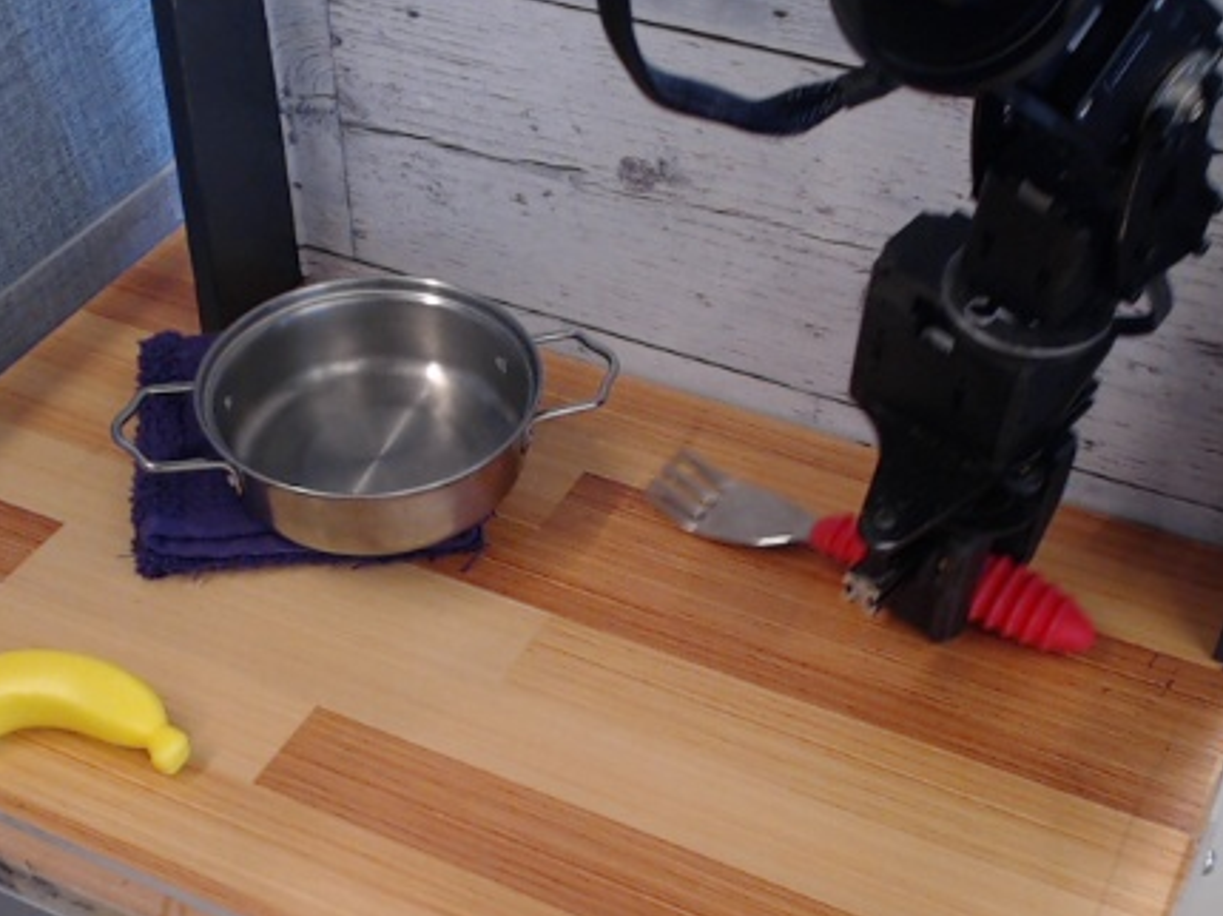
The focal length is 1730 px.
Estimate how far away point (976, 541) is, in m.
0.436
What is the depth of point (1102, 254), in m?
0.378
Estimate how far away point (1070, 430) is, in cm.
45.7
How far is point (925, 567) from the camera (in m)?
0.443
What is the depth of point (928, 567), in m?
0.443
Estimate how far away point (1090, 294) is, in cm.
38.8
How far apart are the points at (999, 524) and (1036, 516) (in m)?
0.015
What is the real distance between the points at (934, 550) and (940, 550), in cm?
0.2
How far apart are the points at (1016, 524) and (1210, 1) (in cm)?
17.4
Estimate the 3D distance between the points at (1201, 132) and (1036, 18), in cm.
9.4
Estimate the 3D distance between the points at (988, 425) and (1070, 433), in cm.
4.9
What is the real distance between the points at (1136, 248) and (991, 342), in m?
0.038
